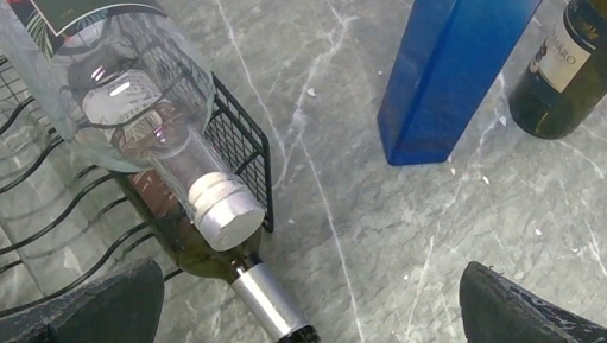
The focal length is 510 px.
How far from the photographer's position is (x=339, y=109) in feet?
1.656

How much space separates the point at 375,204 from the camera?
455 millimetres

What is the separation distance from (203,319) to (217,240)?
0.160 meters

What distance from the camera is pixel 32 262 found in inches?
16.14

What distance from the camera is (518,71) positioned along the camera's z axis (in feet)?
1.796

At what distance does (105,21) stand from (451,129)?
0.894 feet

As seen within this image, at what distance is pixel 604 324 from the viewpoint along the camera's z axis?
0.411 metres

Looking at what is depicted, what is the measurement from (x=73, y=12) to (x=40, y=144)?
0.738 ft

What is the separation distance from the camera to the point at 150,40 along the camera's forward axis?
0.938 feet

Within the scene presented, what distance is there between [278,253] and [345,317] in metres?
0.076

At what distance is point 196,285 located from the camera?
0.410m

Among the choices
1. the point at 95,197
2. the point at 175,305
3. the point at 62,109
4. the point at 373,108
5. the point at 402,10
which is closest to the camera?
the point at 62,109

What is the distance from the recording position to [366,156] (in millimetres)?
481

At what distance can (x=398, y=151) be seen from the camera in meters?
0.457

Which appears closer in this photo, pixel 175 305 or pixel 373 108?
pixel 175 305

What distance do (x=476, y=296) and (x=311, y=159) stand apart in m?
0.350

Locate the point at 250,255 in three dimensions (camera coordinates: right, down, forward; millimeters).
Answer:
(-38, 60, 364)

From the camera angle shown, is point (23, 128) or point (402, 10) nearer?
point (23, 128)

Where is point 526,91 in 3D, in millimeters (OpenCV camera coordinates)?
(213, -76, 484)

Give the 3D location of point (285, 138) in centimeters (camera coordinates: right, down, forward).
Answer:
(-1.6, -3.0, 48.5)

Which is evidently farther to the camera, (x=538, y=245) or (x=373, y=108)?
(x=373, y=108)

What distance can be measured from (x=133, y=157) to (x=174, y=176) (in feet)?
0.090

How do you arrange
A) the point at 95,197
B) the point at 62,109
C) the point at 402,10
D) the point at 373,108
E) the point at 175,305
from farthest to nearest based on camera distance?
1. the point at 402,10
2. the point at 373,108
3. the point at 95,197
4. the point at 175,305
5. the point at 62,109
